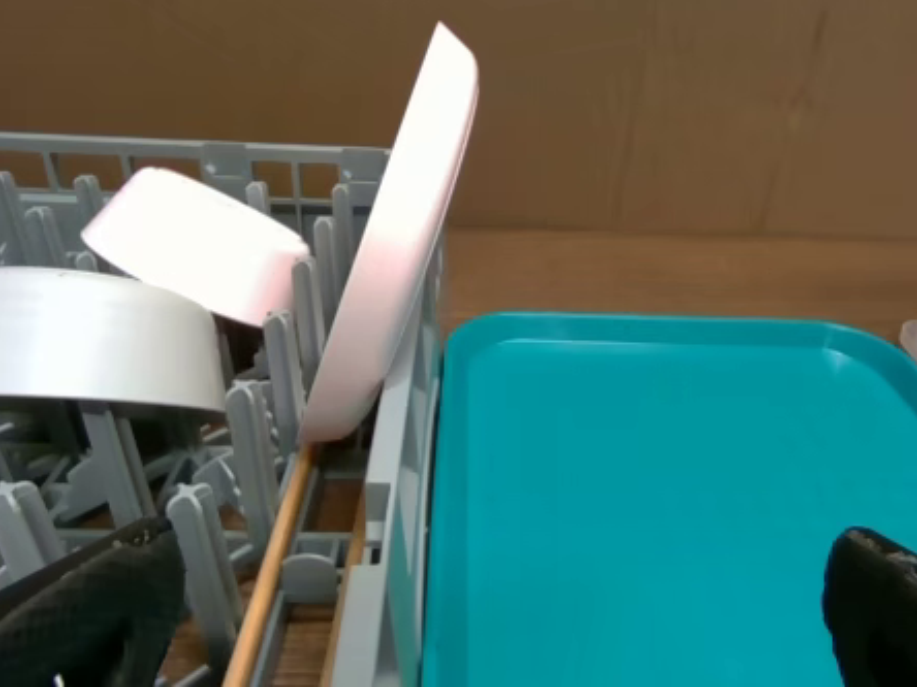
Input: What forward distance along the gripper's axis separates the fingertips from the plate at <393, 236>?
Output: It's 12.5 cm.
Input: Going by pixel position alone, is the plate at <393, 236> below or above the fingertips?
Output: In the picture, the plate at <393, 236> is above the fingertips.
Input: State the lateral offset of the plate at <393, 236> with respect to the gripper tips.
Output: It comes to 3.5 cm left.
